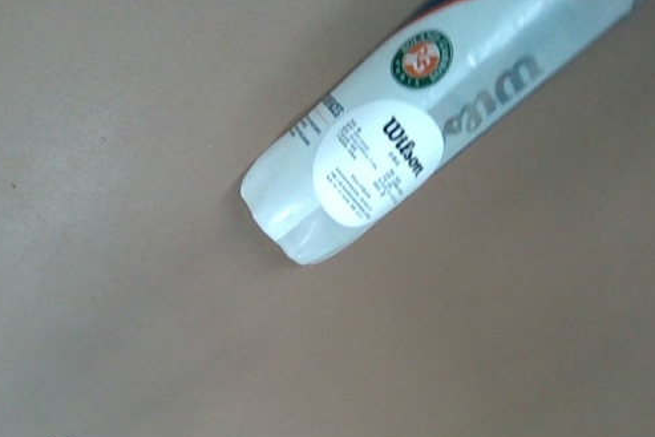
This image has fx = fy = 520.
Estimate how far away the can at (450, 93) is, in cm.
26.8
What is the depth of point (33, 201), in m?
0.35
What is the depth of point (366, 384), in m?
0.42
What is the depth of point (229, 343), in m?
0.40
